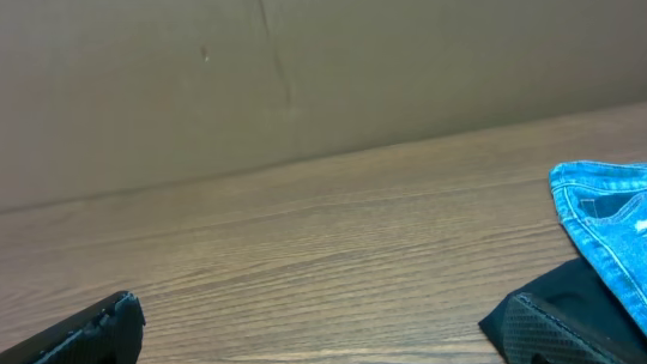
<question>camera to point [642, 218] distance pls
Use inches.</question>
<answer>The estimated depth of point [642, 218] from the camera is 12.3 inches.</answer>
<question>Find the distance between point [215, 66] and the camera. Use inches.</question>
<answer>Point [215, 66] has a depth from the camera of 22.3 inches.</answer>
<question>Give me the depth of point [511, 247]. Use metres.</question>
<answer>Point [511, 247] lies at roughly 0.361 metres from the camera.</answer>
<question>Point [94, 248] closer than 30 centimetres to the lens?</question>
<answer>No.</answer>
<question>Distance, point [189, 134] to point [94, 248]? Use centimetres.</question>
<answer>The distance from point [189, 134] to point [94, 248] is 21.9 centimetres.</answer>
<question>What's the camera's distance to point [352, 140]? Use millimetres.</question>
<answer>From the viewpoint of this photo, point [352, 140] is 627 millimetres away.</answer>
